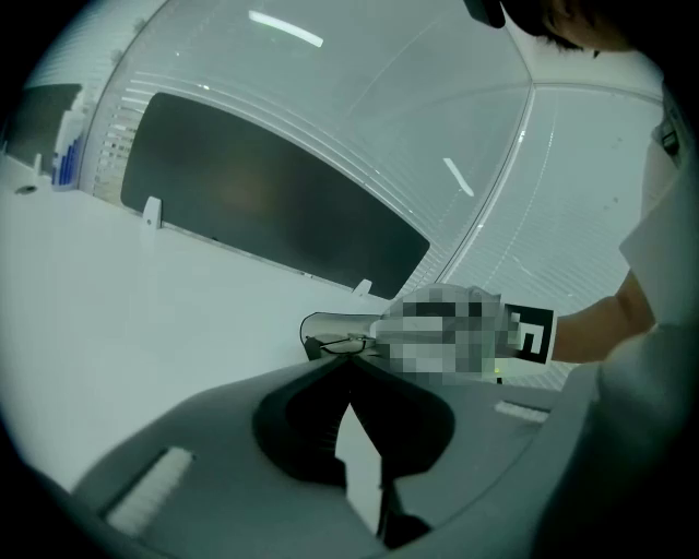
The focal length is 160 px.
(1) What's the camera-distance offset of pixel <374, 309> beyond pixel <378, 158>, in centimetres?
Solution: 12.2
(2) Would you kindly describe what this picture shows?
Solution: A fisheye view from a gripper with black jaws shows a white tabletop with a dark upright panel, and a person at the right reaching toward a small grey object.
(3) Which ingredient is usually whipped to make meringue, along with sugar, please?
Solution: Egg whites
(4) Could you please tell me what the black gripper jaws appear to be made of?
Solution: They appear to be made of black plastic or rubber.
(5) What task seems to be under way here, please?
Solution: Handling a small item on a table
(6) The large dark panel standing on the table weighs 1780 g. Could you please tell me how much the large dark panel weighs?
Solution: 1780 g
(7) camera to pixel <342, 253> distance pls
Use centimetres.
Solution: 39.4
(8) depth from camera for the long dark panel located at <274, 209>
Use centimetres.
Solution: 29.9
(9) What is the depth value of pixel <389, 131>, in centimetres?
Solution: 30.9
